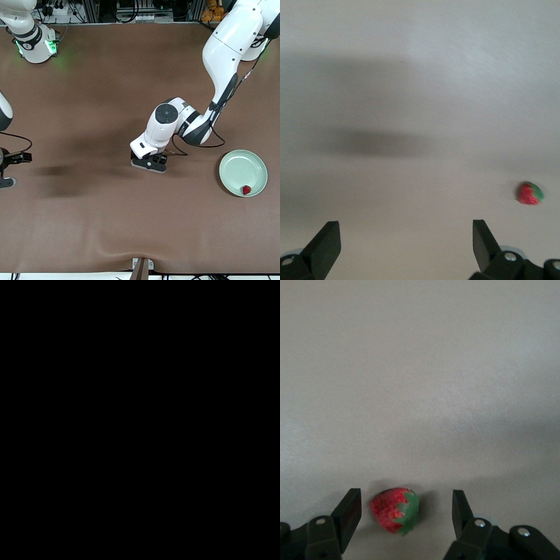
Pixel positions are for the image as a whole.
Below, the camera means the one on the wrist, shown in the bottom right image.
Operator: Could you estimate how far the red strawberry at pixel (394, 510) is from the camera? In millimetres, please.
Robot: The camera is 152 millimetres from the red strawberry at pixel (394, 510).
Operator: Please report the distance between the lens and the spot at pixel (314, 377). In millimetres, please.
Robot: Approximately 178 millimetres.
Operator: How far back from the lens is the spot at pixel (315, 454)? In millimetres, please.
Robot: Somewhere near 172 millimetres.
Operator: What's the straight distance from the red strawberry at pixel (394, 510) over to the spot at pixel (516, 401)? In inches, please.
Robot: The distance is about 5.4 inches.
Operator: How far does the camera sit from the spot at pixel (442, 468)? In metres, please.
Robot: It's about 0.184 metres away.
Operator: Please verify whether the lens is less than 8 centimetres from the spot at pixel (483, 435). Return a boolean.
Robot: False
